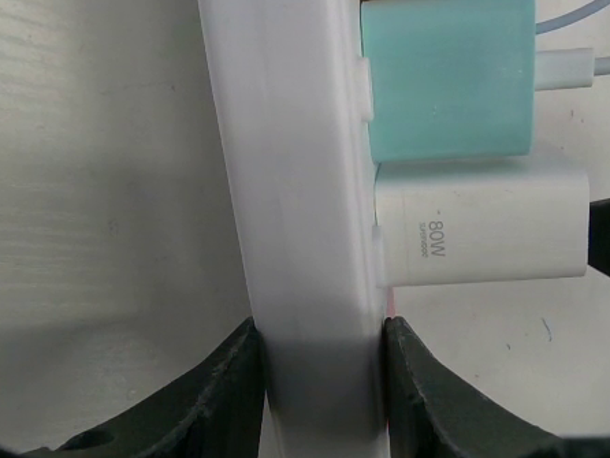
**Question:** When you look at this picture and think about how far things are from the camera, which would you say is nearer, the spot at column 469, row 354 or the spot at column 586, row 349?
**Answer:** the spot at column 469, row 354

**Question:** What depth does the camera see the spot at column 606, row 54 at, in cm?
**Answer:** 31.1 centimetres

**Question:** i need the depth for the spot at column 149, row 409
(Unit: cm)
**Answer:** 8.9 centimetres

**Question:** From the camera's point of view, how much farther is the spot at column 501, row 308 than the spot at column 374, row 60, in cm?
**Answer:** 16.2 centimetres

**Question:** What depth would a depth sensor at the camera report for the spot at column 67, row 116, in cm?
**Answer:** 14.3 centimetres

